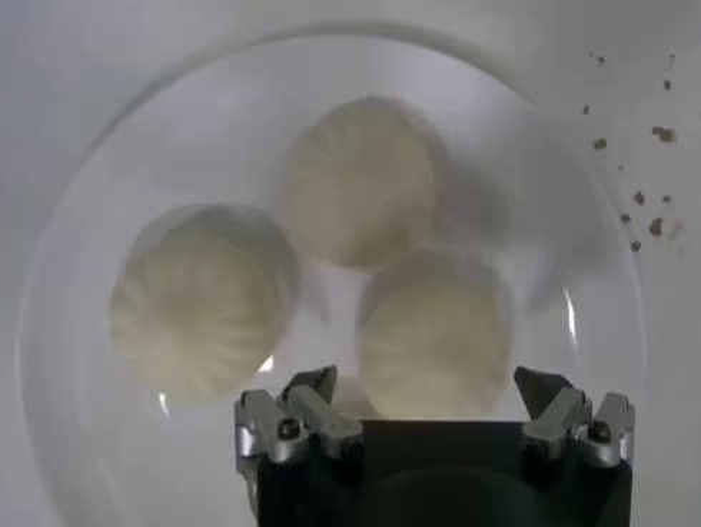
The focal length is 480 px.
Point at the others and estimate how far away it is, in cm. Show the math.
Pixel: (205, 298)
Edge pixels: (155, 388), (235, 238)
Size in the image = sqrt((235 - 155)^2 + (388 - 238)^2) = 170 px
Physical size: about 8.2 cm
Depth = focal length * physical size / size in the image = 480 * 8.2 / 170 = 23.2 cm
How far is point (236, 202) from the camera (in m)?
0.250
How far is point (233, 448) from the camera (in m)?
0.254
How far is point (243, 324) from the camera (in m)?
0.229
